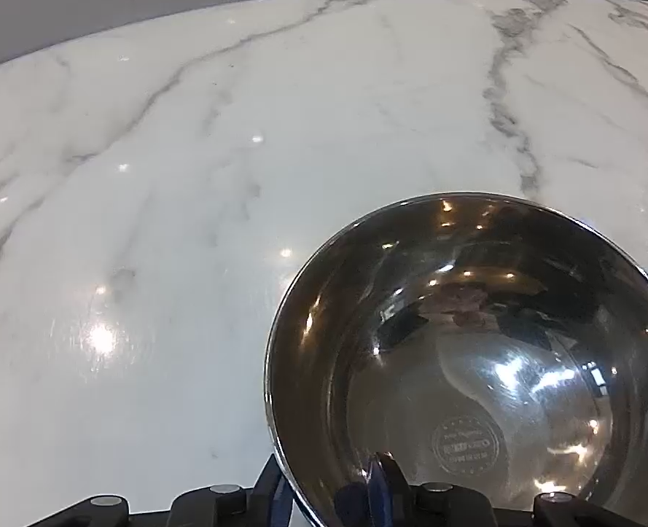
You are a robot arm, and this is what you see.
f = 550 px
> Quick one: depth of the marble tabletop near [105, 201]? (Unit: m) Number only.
0.280
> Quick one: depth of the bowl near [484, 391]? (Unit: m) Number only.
0.178
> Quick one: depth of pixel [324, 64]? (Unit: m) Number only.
0.357
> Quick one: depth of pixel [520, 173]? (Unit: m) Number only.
0.291
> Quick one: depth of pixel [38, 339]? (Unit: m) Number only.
0.227
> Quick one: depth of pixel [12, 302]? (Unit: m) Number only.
0.240
